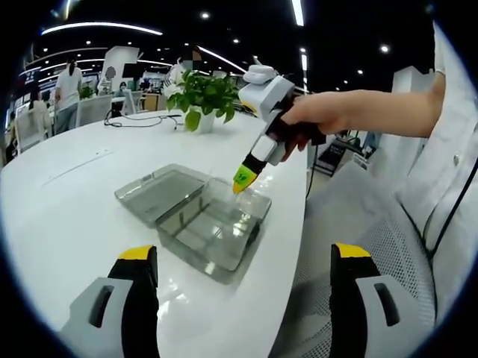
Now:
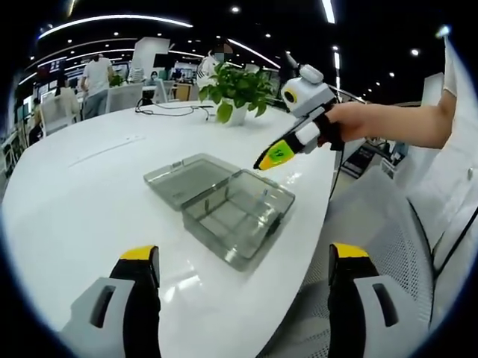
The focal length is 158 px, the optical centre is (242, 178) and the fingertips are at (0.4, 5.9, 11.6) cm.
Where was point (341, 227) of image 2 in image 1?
[323, 227]
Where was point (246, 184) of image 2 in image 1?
[219, 192]
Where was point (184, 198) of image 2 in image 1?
[157, 213]
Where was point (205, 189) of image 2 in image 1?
[179, 201]
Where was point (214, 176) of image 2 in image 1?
[187, 187]
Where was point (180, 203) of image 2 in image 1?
[154, 219]
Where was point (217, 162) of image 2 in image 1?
[189, 172]
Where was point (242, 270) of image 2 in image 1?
[227, 283]
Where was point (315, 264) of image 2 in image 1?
[301, 265]
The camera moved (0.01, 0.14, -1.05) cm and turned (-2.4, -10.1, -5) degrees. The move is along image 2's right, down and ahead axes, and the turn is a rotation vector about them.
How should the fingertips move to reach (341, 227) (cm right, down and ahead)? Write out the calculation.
Match in image 1: (323, 227)
Lens distortion: too large to triangulate
Depth by eye ≈ 25.6 cm
Right of the camera ≈ 19.7 cm
Down from the camera ≈ 9.9 cm
Offset = (right, down, depth) − fingertips = (19.7, 9.9, 25.6) − (0.4, 5.9, 11.6) = (19.3, 4.0, 14.0) cm
Would closing now pinch that exact spot? no
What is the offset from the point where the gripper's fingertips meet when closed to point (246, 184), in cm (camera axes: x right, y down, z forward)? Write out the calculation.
Match in image 1: (219, 192)
Lens distortion: small
With the camera's turn undone = (219, 192) rotated by (2.4, 10.1, 5) degrees = (246, 184)
Shift in x = 246 − 246 = 0 px, too small to triangulate
Depth by eye ≈ 32.0 cm
Right of the camera = (x − centre x) × depth / focal length = (246 − 242) × 32.0 / 158 = 0.8 cm
Down from the camera = (y − centre y) × depth / focal length = (184 − 178) × 32.0 / 158 = 1.2 cm
Offset = (right, down, depth) − fingertips = (0.8, 1.2, 32.0) − (0.4, 5.9, 11.6) = (0.4, -4.7, 20.4) cm
Would closing now pinch that exact spot? no
